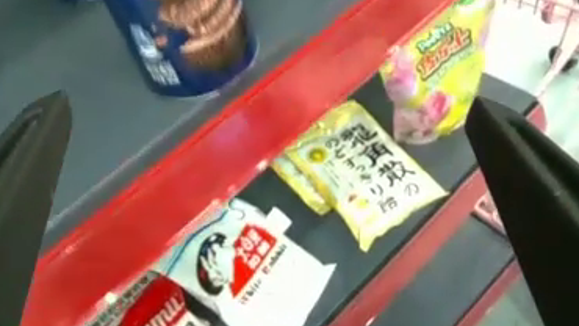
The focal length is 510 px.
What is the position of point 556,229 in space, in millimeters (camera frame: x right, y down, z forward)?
(48, 12, 101)

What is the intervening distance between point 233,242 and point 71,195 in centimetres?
39.7

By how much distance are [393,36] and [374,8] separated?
0.075 feet

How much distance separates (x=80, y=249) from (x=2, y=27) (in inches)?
8.04

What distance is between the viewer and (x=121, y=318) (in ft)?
1.99

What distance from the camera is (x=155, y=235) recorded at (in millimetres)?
251

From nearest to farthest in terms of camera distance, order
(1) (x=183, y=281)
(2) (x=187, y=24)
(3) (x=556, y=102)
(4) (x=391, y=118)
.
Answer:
(2) (x=187, y=24) < (1) (x=183, y=281) < (4) (x=391, y=118) < (3) (x=556, y=102)

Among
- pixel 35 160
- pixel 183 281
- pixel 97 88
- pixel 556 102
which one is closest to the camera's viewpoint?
pixel 35 160

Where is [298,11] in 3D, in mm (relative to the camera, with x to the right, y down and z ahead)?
(4, -83, 286)

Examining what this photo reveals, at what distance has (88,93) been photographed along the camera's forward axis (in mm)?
283

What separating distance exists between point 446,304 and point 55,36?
883 millimetres

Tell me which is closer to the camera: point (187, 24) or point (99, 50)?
point (187, 24)

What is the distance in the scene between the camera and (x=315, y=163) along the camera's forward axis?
2.291 feet

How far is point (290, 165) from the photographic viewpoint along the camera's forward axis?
711 millimetres

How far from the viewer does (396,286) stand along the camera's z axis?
669 millimetres

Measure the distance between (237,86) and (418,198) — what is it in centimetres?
45.3

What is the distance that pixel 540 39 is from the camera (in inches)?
55.63

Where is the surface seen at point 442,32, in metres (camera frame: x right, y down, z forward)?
(0.178, -0.155, 0.631)

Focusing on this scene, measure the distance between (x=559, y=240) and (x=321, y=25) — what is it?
206 millimetres

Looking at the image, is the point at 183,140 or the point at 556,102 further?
the point at 556,102

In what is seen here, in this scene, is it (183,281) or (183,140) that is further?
(183,281)

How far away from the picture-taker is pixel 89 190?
0.24 m

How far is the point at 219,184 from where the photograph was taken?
0.870 feet
